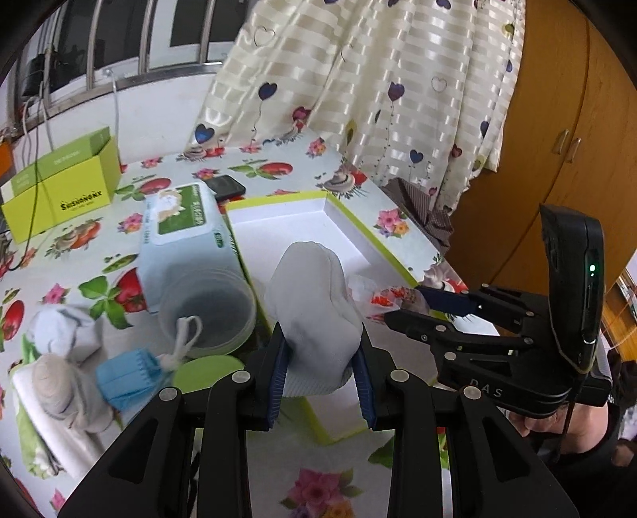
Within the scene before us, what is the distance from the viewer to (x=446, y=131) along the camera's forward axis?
605mm

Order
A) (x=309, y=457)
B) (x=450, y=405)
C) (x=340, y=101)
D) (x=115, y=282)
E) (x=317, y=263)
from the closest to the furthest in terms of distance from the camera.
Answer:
1. (x=450, y=405)
2. (x=317, y=263)
3. (x=309, y=457)
4. (x=115, y=282)
5. (x=340, y=101)

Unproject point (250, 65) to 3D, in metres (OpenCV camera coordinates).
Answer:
(-0.141, -0.428, 0.375)

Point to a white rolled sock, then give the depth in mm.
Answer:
(311, 295), 102 mm

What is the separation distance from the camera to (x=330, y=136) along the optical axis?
59.7cm

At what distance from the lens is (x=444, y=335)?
0.131 meters

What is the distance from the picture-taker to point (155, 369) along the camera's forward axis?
0.111 m

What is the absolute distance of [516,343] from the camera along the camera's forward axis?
0.106m

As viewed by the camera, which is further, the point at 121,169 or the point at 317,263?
the point at 121,169

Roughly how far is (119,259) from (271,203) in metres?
0.218

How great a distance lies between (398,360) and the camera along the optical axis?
20.7 cm

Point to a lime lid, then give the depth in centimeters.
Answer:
[207, 369], 12.1 centimeters

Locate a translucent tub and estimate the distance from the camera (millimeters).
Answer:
(211,311), 158 millimeters

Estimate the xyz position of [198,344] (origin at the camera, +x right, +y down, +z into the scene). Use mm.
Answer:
(-74, 48, 135)

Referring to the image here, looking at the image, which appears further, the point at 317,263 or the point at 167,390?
the point at 317,263

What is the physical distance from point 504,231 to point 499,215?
0.210 feet

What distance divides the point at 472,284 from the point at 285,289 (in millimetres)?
1040

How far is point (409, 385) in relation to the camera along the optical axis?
7.1 centimetres

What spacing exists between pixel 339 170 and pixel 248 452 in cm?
44.5

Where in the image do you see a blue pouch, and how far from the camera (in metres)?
(127, 379), 0.106 metres

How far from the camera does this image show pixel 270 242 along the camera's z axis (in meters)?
0.295
